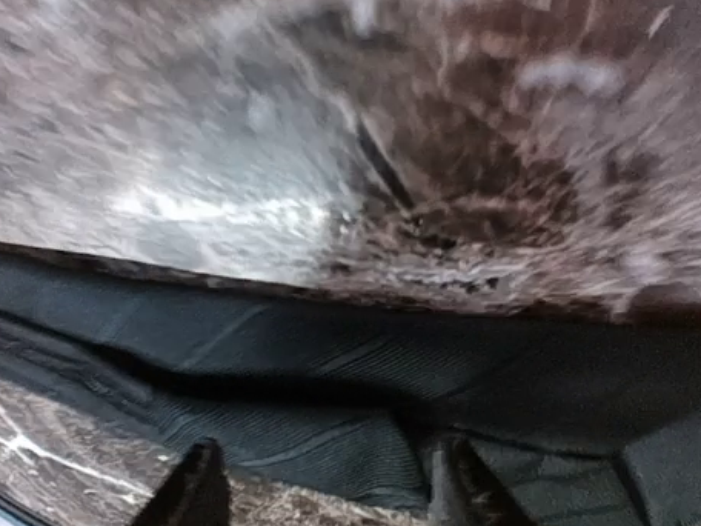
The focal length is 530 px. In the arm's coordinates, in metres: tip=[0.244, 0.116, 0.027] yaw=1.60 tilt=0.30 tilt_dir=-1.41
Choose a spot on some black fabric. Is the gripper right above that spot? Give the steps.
Black fabric: at (621, 432)
Where the gripper would land: (351, 408)
Error right in the picture ~ 0.057 m
Error up in the picture ~ 0.004 m
Picture right, in the arm's axes = (cos(yaw), sin(yaw)) = (cos(1.60), sin(1.60)) = (-0.029, 1.000)
Picture up, in the arm's axes = (-sin(yaw), cos(yaw)) = (-1.000, -0.029)
Move = error right * picture right + error up * picture up = 0.057 * (-0.029, 1.000) + 0.004 * (-1.000, -0.029) = (-0.006, 0.057) m
Target = tip + move = (0.244, 0.116) + (-0.006, 0.057) = (0.238, 0.173) m
Distance to move = sqrt((-0.006)**2 + 0.057**2) = 0.057 m
Lined up (within 0.02 m)? 0.057 >= 0.02, so no
